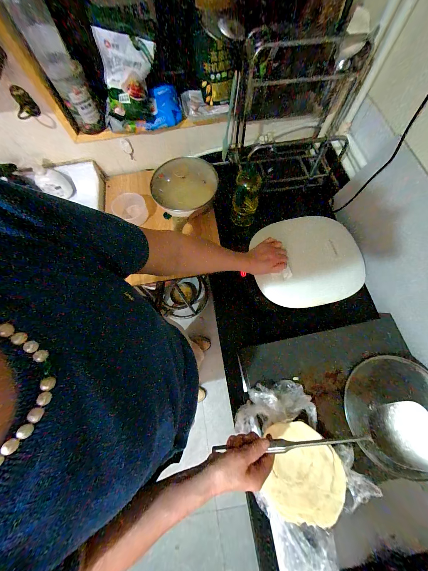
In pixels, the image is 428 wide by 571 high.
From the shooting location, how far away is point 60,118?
651 millimetres

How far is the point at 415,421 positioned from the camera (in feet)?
1.099

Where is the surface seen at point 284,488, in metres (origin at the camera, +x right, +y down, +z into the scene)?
(0.149, 0.427, 0.417)

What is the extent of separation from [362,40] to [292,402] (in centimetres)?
89.6

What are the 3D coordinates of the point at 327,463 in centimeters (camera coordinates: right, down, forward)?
(24.2, 38.0, 42.4)

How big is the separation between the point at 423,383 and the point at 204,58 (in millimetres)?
1043

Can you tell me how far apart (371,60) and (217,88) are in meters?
0.443

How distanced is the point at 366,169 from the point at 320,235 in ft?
0.942

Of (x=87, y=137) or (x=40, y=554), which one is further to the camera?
(x=87, y=137)

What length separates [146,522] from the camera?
0.294 meters

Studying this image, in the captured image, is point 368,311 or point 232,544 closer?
point 368,311

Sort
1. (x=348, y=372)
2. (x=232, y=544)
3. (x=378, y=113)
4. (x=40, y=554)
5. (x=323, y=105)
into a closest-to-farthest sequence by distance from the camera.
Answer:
(x=40, y=554) → (x=348, y=372) → (x=378, y=113) → (x=323, y=105) → (x=232, y=544)

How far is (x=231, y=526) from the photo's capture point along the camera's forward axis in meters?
1.050

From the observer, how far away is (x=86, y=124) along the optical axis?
0.671m

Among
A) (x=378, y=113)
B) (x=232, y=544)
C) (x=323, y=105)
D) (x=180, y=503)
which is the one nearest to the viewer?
(x=180, y=503)

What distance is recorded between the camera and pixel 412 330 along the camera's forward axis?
1.857 feet

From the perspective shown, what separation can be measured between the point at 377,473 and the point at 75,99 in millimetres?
1282

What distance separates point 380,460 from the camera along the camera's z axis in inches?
17.86

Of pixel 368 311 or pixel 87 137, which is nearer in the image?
pixel 368 311

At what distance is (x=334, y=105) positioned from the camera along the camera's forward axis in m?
0.668

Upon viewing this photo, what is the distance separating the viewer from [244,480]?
0.317 metres

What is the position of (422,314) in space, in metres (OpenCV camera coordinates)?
(0.574, 0.080, 0.546)

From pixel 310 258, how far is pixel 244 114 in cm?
53.7
